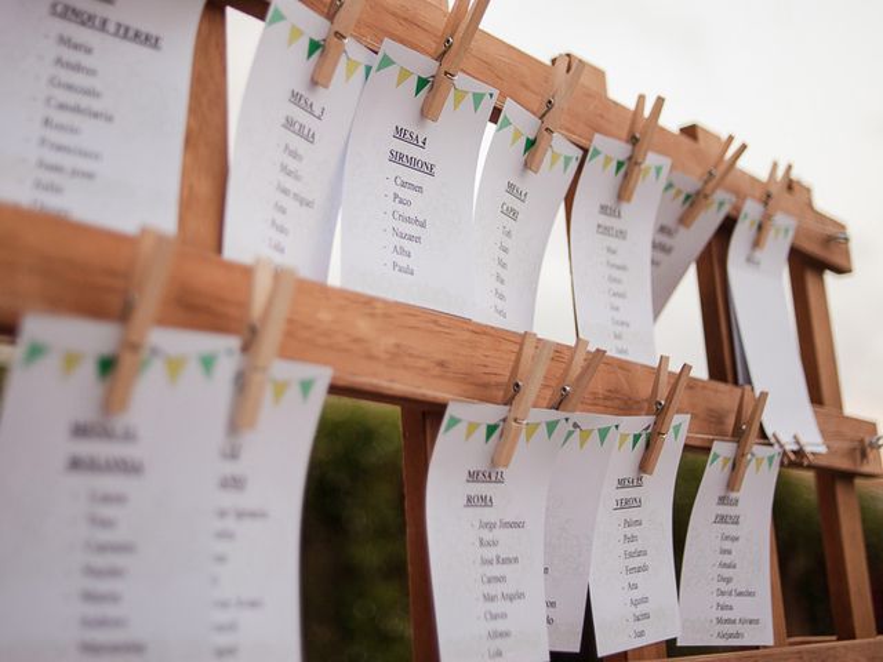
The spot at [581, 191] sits 33.1 inches from the camera.
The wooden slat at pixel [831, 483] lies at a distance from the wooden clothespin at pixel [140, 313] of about 28.4 inches.
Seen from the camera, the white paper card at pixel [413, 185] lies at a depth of 27.0 inches.
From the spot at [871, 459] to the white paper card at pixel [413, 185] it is 21.9 inches.
